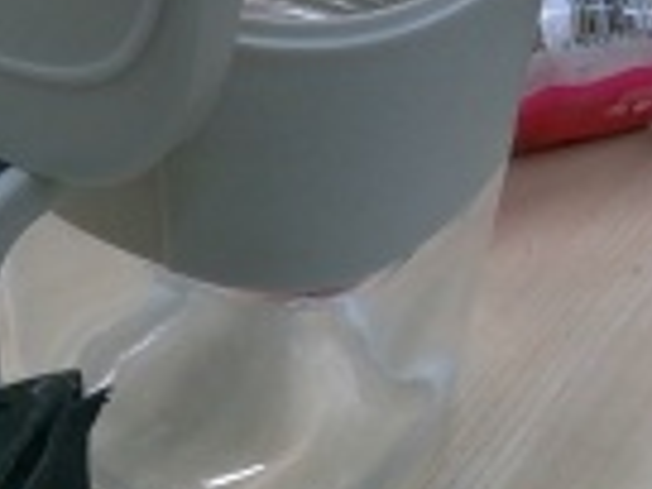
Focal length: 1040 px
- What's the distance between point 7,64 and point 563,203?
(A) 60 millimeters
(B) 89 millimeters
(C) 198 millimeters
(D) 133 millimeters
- C
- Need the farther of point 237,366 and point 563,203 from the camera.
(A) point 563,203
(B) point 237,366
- A
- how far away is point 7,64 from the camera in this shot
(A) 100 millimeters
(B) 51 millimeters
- A
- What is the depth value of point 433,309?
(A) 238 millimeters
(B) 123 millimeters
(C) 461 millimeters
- A
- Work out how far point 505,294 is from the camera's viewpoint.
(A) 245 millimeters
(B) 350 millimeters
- A
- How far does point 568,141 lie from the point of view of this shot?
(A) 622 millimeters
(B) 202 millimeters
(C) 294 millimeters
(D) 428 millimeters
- C
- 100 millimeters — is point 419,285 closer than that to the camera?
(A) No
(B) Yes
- A
